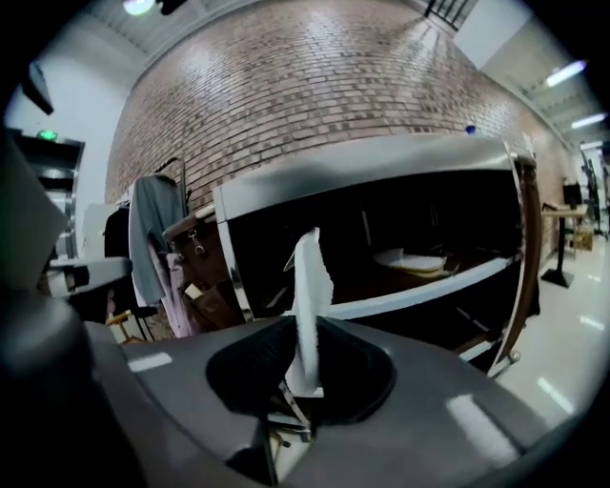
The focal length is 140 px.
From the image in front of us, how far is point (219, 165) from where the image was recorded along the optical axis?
28.90 inches

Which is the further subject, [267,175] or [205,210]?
[205,210]

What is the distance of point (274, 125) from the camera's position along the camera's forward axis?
675mm

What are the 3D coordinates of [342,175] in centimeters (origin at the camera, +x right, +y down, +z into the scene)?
(6.0, -11.1, 22.2)

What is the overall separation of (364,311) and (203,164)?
1.13 m

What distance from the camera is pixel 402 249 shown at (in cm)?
42.0

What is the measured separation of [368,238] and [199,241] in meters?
0.63

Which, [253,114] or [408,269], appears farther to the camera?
[253,114]

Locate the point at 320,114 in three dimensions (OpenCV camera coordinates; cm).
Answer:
(7.8, -71.2, 64.3)

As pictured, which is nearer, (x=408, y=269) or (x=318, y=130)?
(x=408, y=269)

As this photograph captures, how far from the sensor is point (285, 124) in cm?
66.9

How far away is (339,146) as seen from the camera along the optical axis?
0.705 feet

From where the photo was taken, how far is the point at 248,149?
0.71 meters

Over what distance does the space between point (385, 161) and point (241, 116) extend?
38.45 inches

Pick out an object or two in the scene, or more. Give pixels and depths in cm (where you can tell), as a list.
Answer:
- pale slipper [308,285]
- cart shelf [430,283]: 26.5 cm

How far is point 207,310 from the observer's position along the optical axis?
0.29 metres

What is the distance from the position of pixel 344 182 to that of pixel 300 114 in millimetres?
763

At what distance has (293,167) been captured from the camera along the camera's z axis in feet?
0.76
